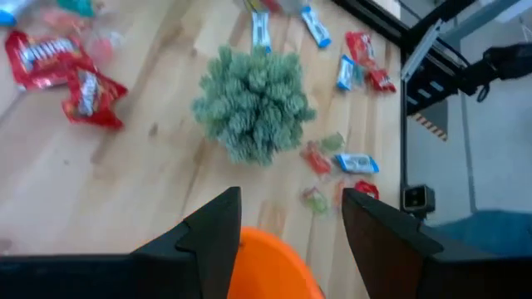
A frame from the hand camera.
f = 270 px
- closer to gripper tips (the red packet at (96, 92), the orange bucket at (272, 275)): the orange bucket
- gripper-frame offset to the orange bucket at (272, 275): 7 mm to the left, 151 mm down, 113 mm forward
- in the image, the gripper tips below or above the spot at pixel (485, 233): above
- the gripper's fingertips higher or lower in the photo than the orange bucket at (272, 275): higher
